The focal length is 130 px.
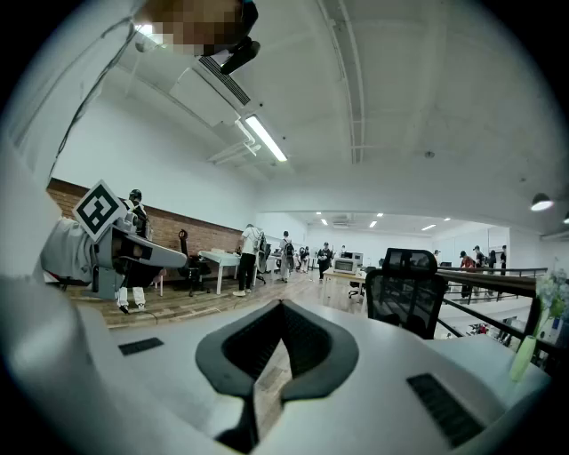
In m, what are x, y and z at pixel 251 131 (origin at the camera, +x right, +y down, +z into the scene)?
(-0.631, -1.893, 2.129)

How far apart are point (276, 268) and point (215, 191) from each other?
3332mm

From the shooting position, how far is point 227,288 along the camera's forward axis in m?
2.75

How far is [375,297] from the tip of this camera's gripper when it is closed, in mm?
827

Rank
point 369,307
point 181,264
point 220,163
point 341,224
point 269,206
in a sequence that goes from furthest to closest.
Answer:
point 341,224
point 269,206
point 220,163
point 369,307
point 181,264

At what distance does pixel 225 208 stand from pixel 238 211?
0.44 meters

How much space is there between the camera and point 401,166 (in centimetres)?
231.1

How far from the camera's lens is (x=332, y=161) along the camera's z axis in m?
2.96

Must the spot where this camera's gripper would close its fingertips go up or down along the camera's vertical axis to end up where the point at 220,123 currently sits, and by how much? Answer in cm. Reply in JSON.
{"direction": "up", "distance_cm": 208.1}

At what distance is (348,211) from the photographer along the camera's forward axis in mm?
2921

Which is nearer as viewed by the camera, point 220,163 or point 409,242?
point 220,163

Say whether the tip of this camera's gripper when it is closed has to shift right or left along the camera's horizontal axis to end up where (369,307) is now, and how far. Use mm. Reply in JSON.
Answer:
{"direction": "right", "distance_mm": 494}

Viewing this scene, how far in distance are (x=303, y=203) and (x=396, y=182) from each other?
2.28m

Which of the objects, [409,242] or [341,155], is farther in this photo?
[409,242]

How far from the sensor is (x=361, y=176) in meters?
2.79

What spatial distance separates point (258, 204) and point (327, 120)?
293.8 cm

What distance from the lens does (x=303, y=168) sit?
3443mm

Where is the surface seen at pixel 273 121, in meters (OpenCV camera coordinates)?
(-0.210, -2.045, 2.036)

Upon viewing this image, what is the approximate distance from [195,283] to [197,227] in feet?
3.88

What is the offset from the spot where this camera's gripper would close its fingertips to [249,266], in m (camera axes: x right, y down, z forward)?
(-0.772, 0.684, 2.741)

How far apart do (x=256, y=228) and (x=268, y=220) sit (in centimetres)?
153.9

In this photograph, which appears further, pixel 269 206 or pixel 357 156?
pixel 269 206

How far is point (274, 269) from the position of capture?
188.97 inches

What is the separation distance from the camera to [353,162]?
274.7 centimetres

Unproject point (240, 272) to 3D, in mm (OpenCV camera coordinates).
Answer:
(-918, 823, 2642)

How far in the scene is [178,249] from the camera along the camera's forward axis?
7.470 feet

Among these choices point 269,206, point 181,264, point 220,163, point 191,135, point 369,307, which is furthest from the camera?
point 269,206
